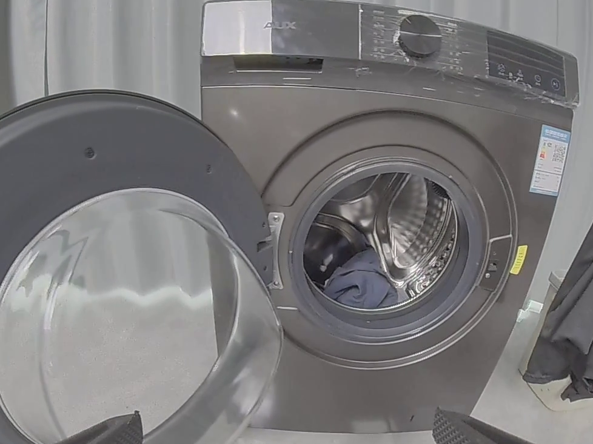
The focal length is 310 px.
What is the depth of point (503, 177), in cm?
41.5
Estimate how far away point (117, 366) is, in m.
0.271
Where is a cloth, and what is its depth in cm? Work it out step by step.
Location: (360, 283)
Opposite edges: (345, 262), (369, 309)
Size in the image = √((369 − 345)² + (309 − 262)²) = 53 px
True size ≈ 10.9 cm
Distance from the camera = focal length × true size / size in the image = 310 × 10.9 / 53 = 63.8 cm
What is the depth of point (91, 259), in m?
0.228
